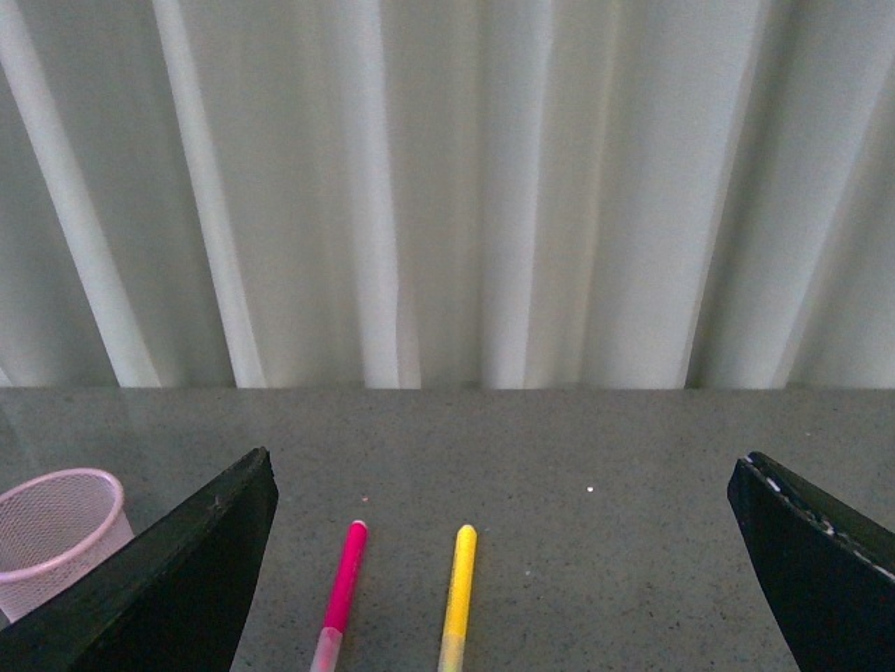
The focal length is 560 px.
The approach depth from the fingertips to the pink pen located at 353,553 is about 21.4 centimeters.
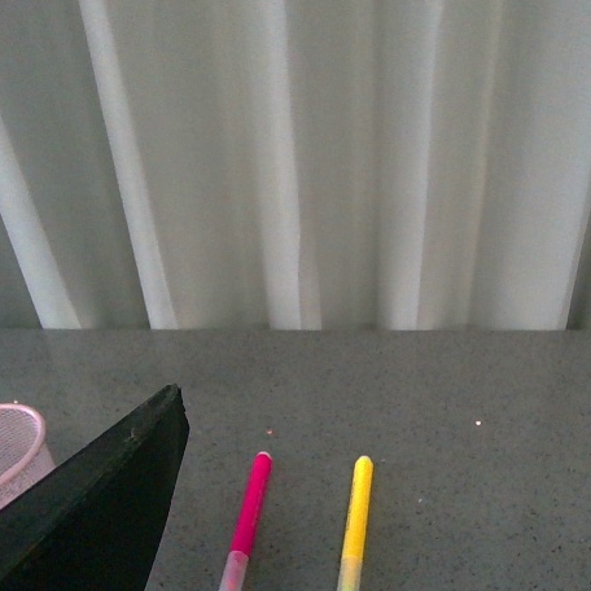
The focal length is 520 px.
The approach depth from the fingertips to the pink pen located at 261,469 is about 22.7 centimeters.
